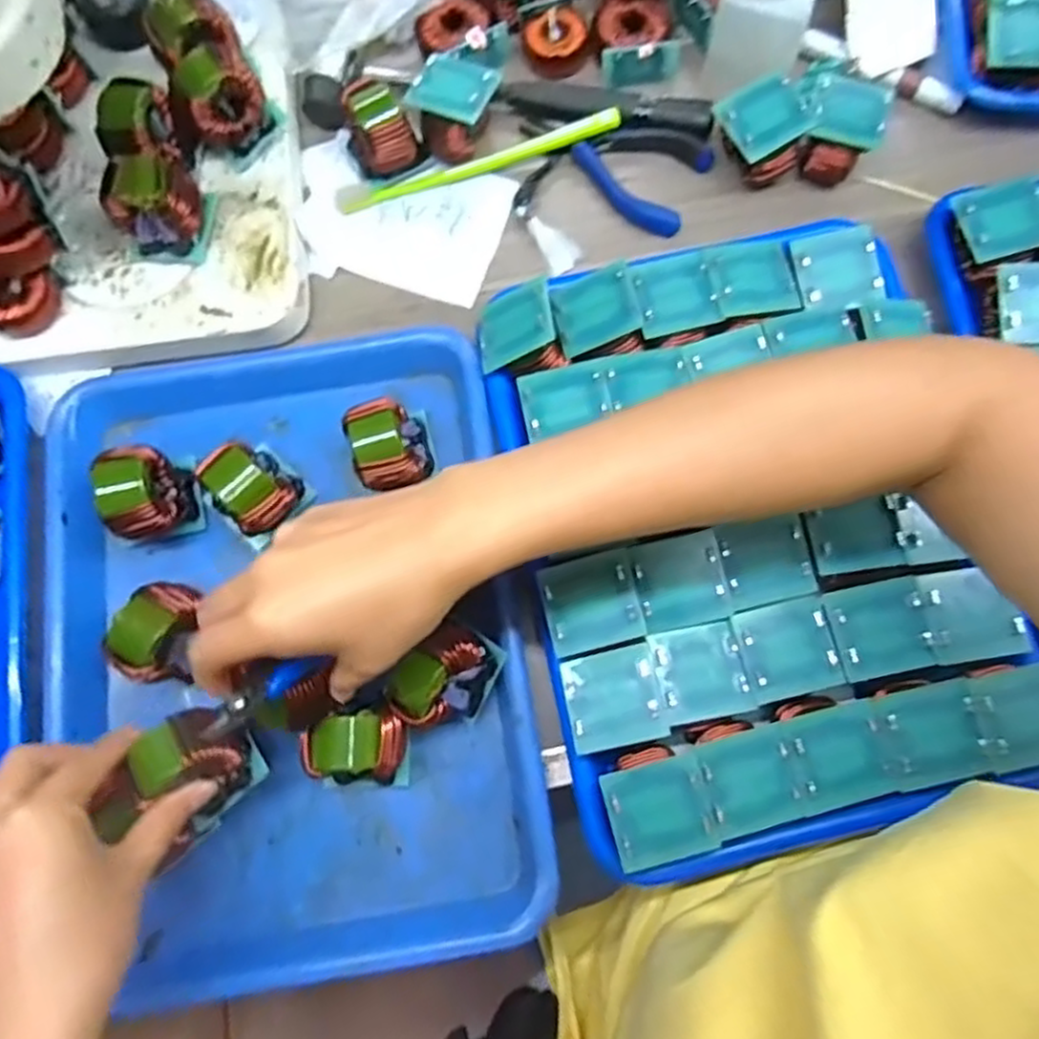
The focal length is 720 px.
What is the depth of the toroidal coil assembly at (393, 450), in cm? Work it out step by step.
Opposite edges: (376, 398), (401, 488)
Real size ≈ 5.2 cm
Apparent size = √((401 - 376)² + (488 - 398)²) = 93 px
Distance from the camera = focal length × real size / apparent size = 720 × 5.2 / 93 = 40.3 cm
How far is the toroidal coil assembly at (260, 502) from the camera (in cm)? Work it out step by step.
Opposite edges: (212, 451), (284, 522)
Real size ≈ 5.6 cm
Apparent size = √((284 - 212)² + (522 - 451)²) = 101 px
Distance from the camera = focal length × real size / apparent size = 720 × 5.6 / 101 = 39.9 cm
